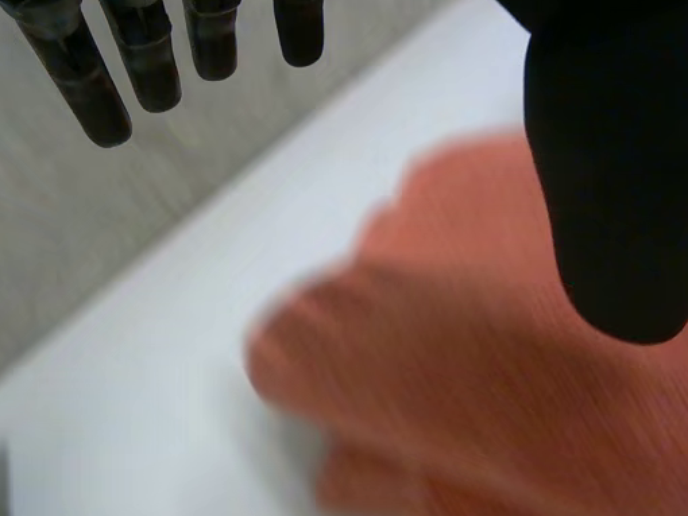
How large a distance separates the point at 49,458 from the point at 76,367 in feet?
0.404

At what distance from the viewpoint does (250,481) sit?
0.242m

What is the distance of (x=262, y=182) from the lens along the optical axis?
0.600 meters

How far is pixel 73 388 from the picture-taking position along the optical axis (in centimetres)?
43.2

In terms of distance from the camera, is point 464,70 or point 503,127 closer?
point 503,127

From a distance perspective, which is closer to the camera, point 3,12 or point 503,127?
point 503,127

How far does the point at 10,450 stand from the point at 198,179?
0.362m

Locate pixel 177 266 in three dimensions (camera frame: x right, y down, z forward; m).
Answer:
(-0.171, 0.008, 0.534)

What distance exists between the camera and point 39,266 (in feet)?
1.862

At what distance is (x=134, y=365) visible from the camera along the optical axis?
1.316ft

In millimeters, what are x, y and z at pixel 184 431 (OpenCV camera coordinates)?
(-92, 100, 299)

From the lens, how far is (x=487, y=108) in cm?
42.4

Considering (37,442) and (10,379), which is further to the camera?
(10,379)

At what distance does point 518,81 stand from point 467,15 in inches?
12.38

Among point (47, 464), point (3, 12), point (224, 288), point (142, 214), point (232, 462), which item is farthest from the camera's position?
point (142, 214)

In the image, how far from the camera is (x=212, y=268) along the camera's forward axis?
471 mm

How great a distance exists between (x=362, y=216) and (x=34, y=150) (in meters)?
0.385

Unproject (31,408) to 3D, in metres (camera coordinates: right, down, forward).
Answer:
(-0.275, 0.133, 0.448)

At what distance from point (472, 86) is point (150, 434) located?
384 mm

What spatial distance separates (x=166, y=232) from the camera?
639 millimetres

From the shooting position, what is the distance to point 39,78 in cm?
53.9

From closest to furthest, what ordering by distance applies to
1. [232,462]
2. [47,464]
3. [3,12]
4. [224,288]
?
[232,462] < [47,464] < [224,288] < [3,12]

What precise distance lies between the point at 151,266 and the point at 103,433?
27.0 cm
